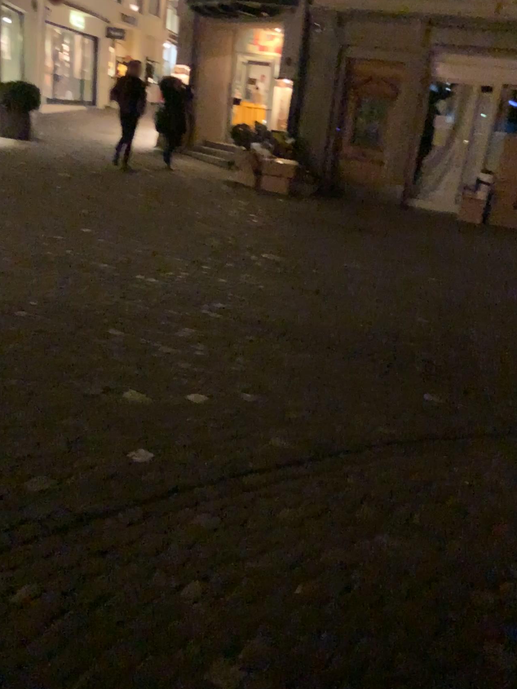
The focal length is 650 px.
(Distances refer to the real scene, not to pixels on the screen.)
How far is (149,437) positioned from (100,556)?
0.79m

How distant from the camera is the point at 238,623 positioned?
184cm

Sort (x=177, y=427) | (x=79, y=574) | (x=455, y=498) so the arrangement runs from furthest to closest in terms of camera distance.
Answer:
(x=177, y=427) > (x=455, y=498) > (x=79, y=574)

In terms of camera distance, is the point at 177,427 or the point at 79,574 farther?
the point at 177,427

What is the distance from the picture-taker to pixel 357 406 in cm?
342

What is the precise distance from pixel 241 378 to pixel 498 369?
183cm

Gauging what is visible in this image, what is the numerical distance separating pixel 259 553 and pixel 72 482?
0.76 metres

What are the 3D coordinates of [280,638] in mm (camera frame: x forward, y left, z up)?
(1819, -63, -827)

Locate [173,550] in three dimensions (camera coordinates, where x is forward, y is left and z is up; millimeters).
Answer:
(2126, 278, -676)

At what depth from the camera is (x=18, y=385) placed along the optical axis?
3075 mm

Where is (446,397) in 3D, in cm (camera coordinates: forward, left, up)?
(371, -108, -30)

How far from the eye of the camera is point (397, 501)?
259 centimetres

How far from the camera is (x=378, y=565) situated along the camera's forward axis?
2.17 metres

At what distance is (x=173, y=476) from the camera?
2.54 metres

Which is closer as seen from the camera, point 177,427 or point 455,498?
point 455,498

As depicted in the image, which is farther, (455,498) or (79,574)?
(455,498)

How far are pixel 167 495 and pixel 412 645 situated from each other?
1011 mm

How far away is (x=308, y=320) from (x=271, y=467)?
213 cm

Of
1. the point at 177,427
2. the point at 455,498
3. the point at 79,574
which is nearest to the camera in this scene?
the point at 79,574

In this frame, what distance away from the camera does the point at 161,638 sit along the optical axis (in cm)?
176

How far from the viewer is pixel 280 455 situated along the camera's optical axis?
2822mm

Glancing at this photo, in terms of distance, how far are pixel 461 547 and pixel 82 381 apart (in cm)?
191

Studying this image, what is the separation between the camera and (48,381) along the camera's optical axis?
3.15 m
